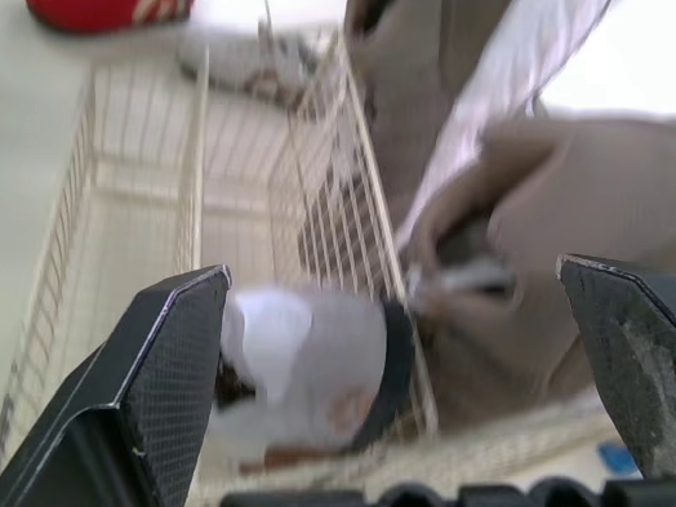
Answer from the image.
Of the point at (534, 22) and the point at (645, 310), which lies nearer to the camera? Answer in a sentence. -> Depth-wise, of the point at (534, 22) and the point at (645, 310), the nearer is the point at (645, 310).
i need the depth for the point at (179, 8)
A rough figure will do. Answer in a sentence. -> Looking through the camera, the point at (179, 8) is about 20 in away.
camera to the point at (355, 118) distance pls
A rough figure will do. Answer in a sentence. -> The distance from the camera to the point at (355, 118) comes out to 10 in.
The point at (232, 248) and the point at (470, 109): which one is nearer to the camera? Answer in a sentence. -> Of the point at (232, 248) and the point at (470, 109), the camera is closer to the point at (470, 109).
